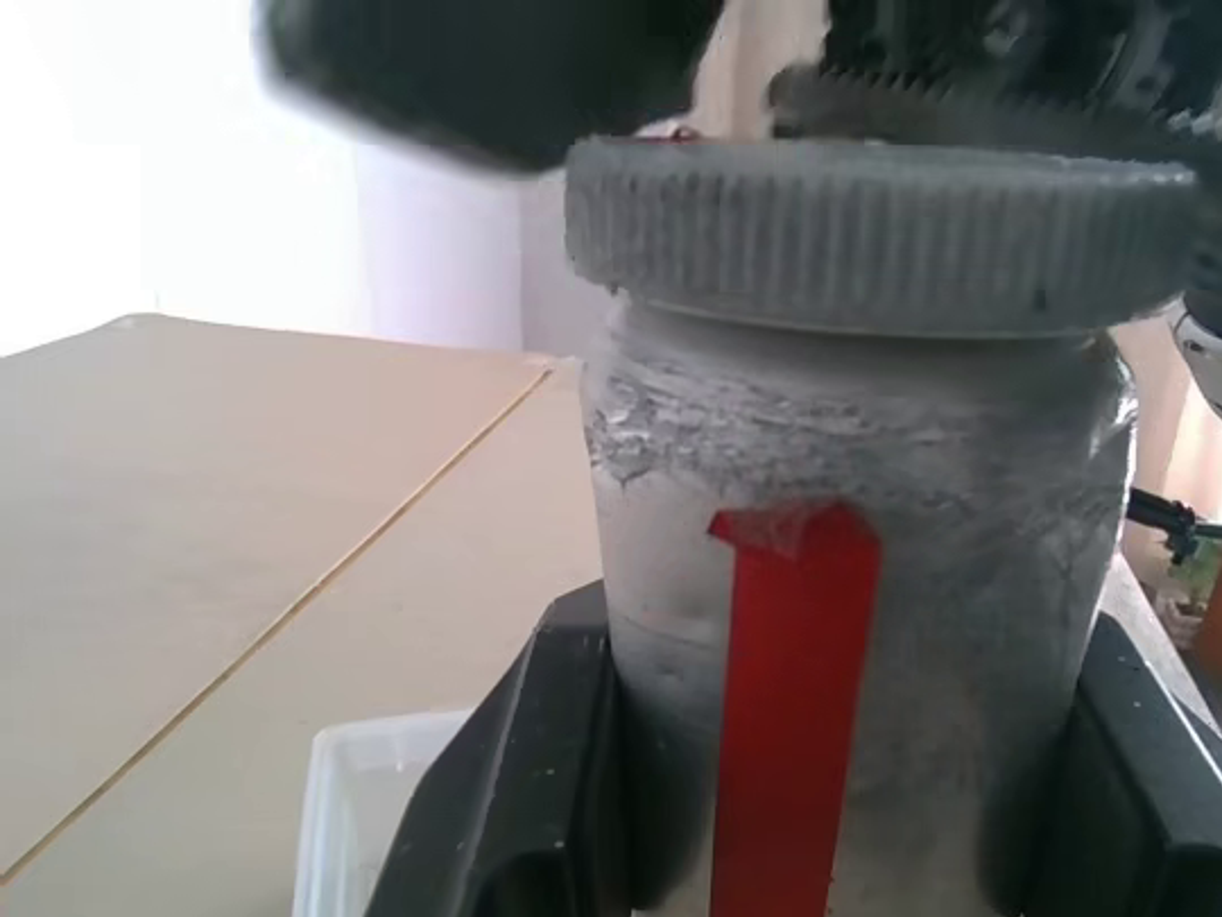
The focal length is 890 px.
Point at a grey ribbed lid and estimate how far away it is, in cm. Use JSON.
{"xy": [879, 227], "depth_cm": 5.3}
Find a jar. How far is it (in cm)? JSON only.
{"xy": [856, 614], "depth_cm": 5.9}
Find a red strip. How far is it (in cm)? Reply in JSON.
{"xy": [788, 773], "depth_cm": 6.4}
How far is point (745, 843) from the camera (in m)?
0.068
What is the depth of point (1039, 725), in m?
0.068
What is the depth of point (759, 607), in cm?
6.0
